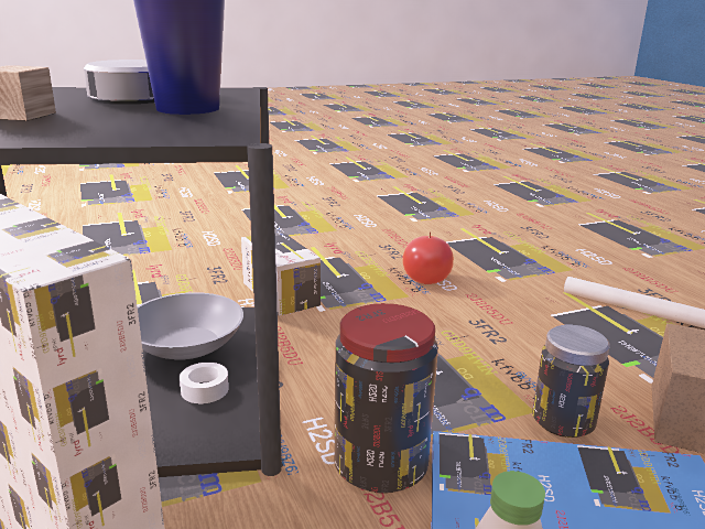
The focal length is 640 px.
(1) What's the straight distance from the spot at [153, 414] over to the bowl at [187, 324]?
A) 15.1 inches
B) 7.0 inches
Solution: B
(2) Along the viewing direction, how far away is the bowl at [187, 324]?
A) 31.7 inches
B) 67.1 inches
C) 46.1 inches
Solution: A
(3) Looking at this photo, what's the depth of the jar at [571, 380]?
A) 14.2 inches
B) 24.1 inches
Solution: B
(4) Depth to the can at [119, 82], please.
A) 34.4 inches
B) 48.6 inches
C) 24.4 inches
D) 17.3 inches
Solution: C
